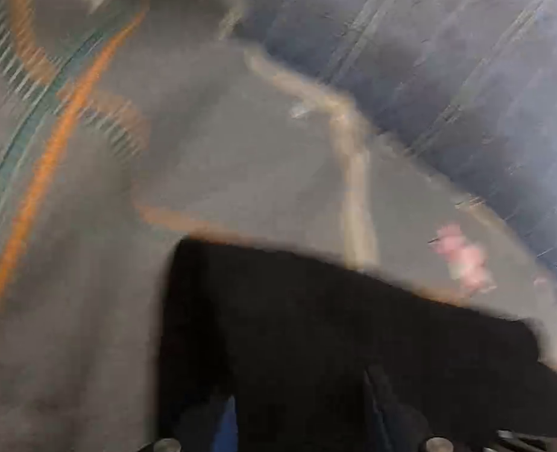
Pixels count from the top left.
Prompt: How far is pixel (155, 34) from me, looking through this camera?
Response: The estimated depth of pixel (155, 34) from the camera is 156 mm.

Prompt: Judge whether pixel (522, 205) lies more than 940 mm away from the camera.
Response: No

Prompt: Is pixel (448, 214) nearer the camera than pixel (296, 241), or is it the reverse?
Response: Of pixel (448, 214) and pixel (296, 241), nearest the camera position is pixel (296, 241).

